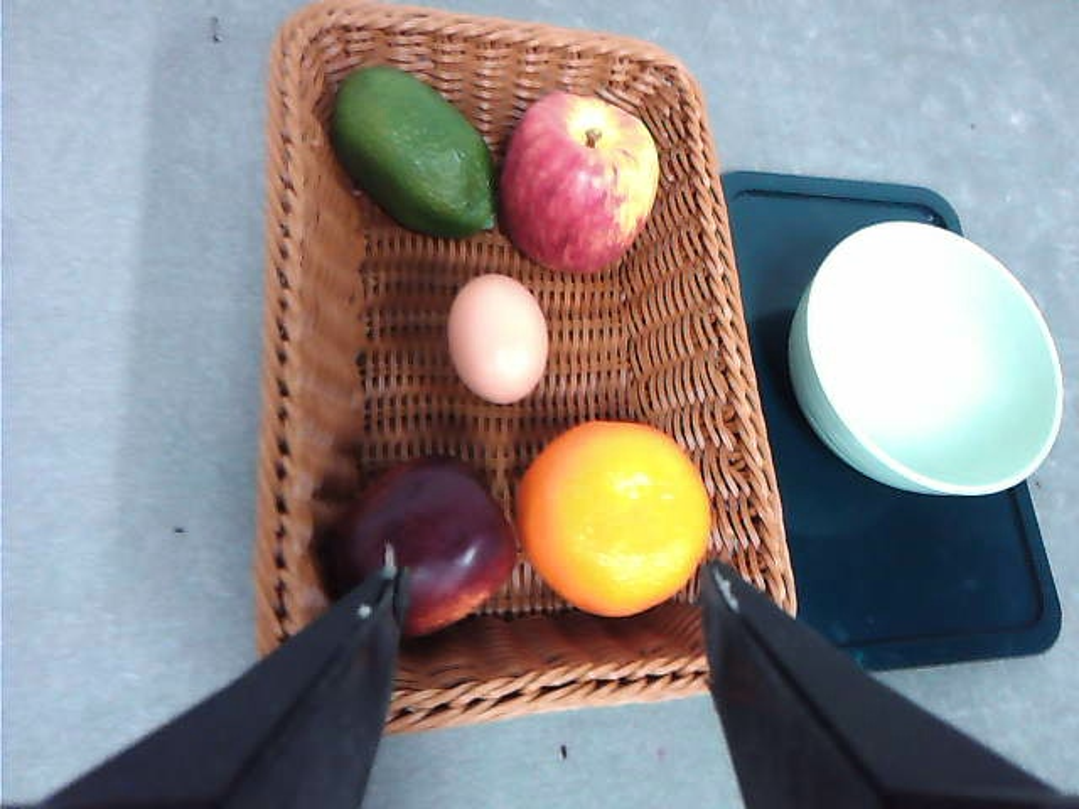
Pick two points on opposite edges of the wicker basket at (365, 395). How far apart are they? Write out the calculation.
Physical size ~ 19.7 cm
Opposite edges: (268, 328), (736, 292)
Apparent size = sqrt((736 - 268)**2 + (328 - 292)**2) = 469 px
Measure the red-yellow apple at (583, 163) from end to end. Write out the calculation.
Physical size ~ 7.5 cm
Opposite edges: (556, 266), (600, 100)
Apparent size = sqrt((600 - 556)**2 + (266 - 100)**2) = 172 px
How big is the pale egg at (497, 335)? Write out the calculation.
Physical size ~ 5.6 cm
Opposite edges: (497, 275), (497, 401)
Apparent size = 401 - 275 = 126 px
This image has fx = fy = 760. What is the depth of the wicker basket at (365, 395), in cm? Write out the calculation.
Depth = focal length * physical size / apparent size = 760 * 19.7 / 469 = 31.9 cm
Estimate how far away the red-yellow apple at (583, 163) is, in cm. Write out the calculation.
Depth = focal length * physical size / apparent size = 760 * 7.5 / 172 = 33.1 cm
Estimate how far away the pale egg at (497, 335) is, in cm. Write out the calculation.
Depth = focal length * physical size / apparent size = 760 * 5.6 / 126 = 33.8 cm
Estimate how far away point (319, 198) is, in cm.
32.5
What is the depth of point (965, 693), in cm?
37.9
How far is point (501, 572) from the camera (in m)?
0.282
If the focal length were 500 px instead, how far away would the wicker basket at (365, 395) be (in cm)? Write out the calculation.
Depth = focal length * physical size / apparent size = 500 * 19.7 / 469 = 21.0 cm
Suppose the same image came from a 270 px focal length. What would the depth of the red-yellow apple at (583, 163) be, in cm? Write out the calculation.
Depth = focal length * physical size / apparent size = 270 * 7.5 / 172 = 11.8 cm
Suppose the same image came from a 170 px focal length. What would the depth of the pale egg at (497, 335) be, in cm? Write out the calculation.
Depth = focal length * physical size / apparent size = 170 * 5.6 / 126 = 7.6 cm
